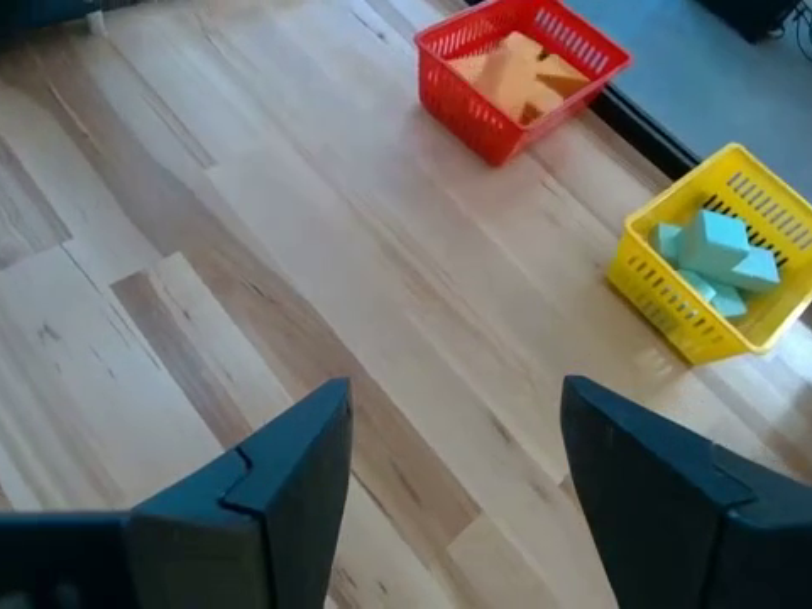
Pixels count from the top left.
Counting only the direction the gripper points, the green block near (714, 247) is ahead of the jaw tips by 24.8 centimetres.
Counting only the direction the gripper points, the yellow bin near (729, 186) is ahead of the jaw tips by 33.8 centimetres.
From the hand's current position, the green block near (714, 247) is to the right.
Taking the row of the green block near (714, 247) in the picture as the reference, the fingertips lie below it.
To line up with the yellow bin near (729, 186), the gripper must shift right.
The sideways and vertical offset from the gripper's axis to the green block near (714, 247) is 18.5 centimetres right and 3.3 centimetres down.
